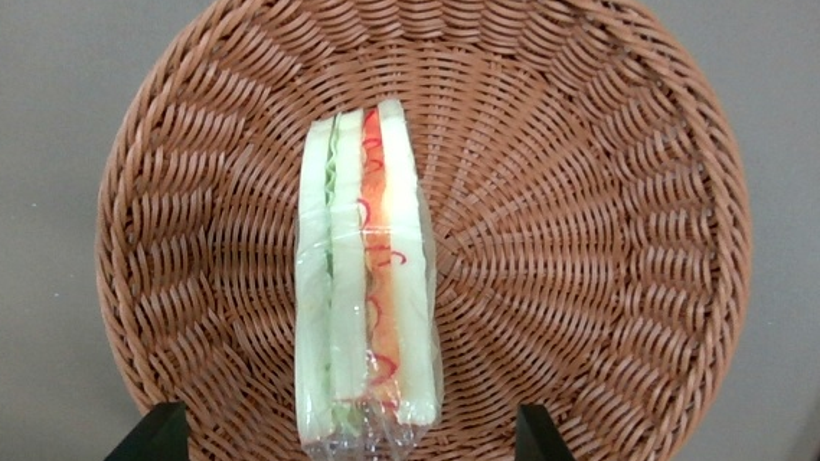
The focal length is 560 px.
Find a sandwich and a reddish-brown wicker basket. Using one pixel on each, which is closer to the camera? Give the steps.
Sandwich: at (365, 278), depth ≈ 20.4 cm
Reddish-brown wicker basket: at (581, 167), depth ≈ 28.3 cm
Compare the depths: 20.4 < 28.3
Closer: sandwich
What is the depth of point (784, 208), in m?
0.301
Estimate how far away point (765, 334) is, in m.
0.311
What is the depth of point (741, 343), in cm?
31.1
